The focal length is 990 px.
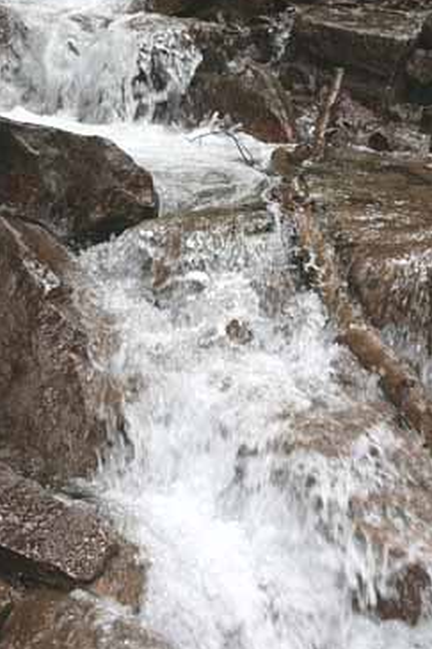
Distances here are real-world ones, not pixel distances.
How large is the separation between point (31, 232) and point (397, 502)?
8.01 feet

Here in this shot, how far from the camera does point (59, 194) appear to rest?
20.3ft

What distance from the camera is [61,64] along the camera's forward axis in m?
8.37

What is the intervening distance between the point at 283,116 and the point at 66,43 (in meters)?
2.04

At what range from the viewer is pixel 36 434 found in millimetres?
4767

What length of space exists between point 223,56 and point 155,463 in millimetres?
4728

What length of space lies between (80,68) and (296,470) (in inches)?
195

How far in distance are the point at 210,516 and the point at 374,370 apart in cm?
113

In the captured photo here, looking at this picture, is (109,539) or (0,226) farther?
(0,226)

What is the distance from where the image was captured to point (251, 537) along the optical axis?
15.0ft

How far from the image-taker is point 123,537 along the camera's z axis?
4314 millimetres

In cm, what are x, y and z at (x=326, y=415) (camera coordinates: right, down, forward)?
(53, 43, 488)

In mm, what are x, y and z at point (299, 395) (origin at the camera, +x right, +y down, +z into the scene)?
(419, 347, 5030)

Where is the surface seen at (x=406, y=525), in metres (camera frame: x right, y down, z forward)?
(0.85, 0.88, 4.53)

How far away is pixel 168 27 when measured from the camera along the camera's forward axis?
335 inches

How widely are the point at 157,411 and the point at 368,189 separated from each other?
2476 mm

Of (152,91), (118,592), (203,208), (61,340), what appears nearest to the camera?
(118,592)

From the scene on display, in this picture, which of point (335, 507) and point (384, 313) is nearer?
point (335, 507)

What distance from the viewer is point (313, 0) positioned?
389 inches

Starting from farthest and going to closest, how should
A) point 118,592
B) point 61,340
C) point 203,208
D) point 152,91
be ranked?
point 152,91, point 203,208, point 61,340, point 118,592

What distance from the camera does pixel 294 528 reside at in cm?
455

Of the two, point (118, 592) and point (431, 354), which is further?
point (431, 354)

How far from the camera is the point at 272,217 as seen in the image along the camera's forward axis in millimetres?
6099
